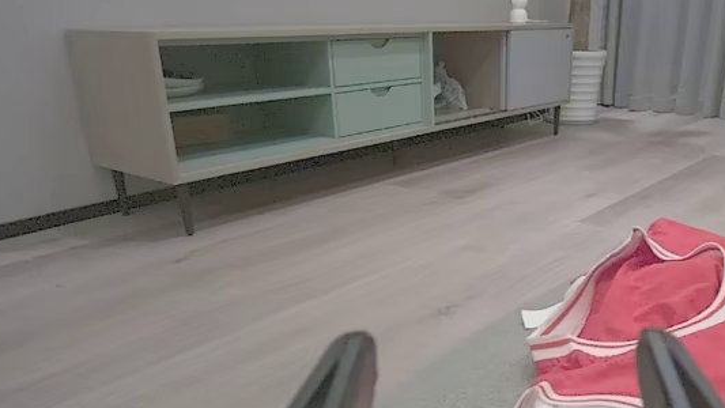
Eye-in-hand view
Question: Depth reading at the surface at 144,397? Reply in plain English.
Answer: 1.12 metres or so.

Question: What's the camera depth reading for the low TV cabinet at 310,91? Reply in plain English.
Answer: 2.11 metres from the camera.

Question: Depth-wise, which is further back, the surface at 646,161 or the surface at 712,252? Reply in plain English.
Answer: The surface at 646,161, by depth.

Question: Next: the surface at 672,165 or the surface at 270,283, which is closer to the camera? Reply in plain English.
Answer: The surface at 270,283, I think.

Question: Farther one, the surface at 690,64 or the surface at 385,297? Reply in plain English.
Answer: It would be the surface at 690,64.

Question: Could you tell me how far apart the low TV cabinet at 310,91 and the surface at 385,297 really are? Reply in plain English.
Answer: Roughly 0.88 metres in a straight line.

